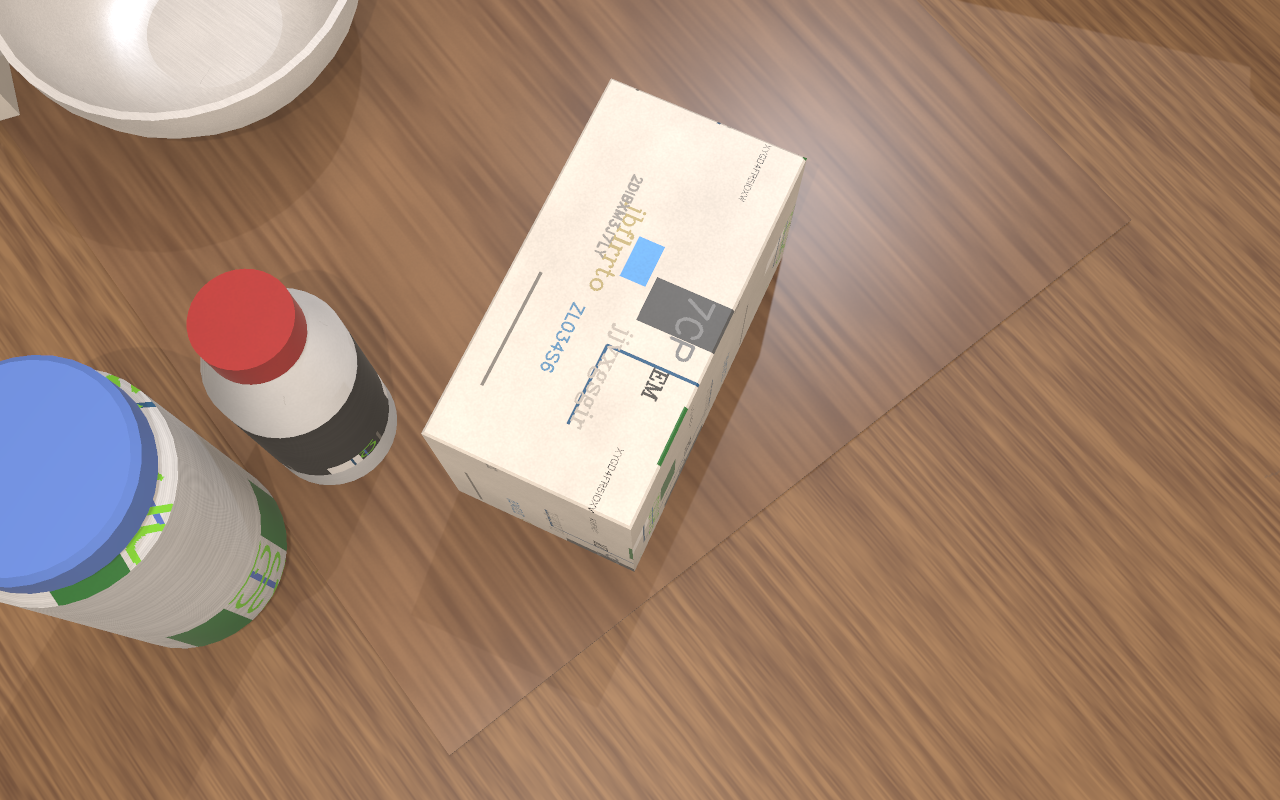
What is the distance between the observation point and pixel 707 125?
0.397 m

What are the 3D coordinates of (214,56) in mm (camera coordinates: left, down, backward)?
(166, -134, -489)

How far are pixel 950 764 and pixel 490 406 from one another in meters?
0.194

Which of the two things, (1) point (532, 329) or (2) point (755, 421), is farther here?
(2) point (755, 421)

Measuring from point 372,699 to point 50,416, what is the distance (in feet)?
0.511

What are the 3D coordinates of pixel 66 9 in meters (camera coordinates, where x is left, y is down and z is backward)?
(0.219, -0.149, -0.479)

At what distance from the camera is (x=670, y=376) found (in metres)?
0.373

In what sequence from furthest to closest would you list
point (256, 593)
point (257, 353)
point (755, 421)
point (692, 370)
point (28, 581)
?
point (755, 421) > point (256, 593) > point (692, 370) > point (257, 353) > point (28, 581)

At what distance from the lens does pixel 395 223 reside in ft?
1.549

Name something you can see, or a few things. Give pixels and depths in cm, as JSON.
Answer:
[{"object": "jar", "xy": [126, 512], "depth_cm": 31.1}]

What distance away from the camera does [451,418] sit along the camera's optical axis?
0.369 metres

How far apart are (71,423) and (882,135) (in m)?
0.307

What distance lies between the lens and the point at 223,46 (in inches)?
19.31

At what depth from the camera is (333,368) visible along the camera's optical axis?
1.221ft

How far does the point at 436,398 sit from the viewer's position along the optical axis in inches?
17.80

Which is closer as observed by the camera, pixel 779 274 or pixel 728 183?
pixel 728 183

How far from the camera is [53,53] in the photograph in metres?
0.467

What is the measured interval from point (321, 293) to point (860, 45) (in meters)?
0.229
